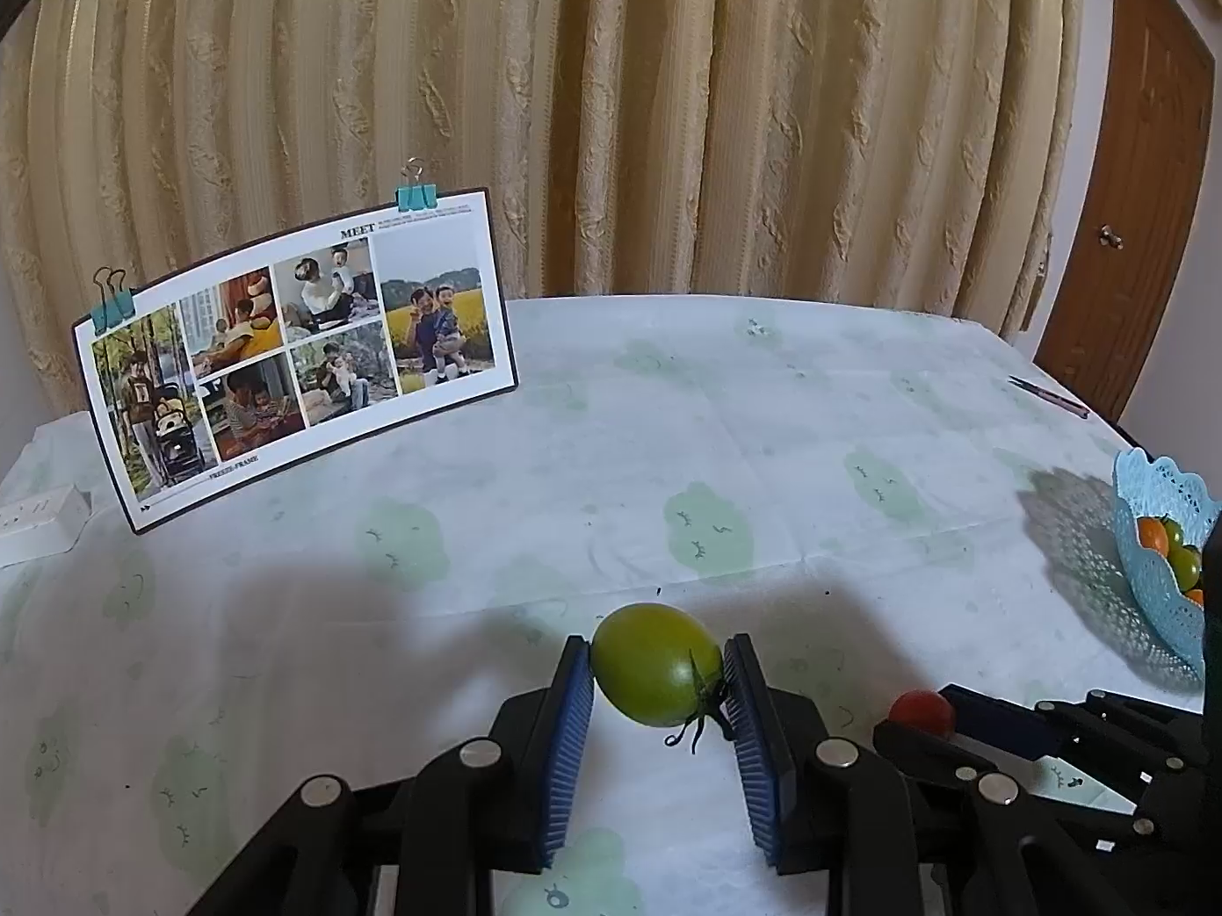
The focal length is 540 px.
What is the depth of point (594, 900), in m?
0.14
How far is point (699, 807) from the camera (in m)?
0.17
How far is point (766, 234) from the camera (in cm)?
86.8
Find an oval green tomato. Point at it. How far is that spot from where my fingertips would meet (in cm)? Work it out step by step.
Where the fingertips would meet: pixel (655, 654), depth ~ 13.1 cm
Oval green tomato: pixel (651, 656), depth ~ 10.8 cm
Ahead = object depth - fingertip depth = 10.8 - 13.1 = -2.3 cm
Right of the fingertips ~ -0.1 cm
Down from the fingertips ~ -0.6 cm
Distance = sqrt(ahead**2 + right**2 + down**2) = sqrt((-2.3)**2 + (-0.1)**2 + (-0.6)**2) = 2.4 cm
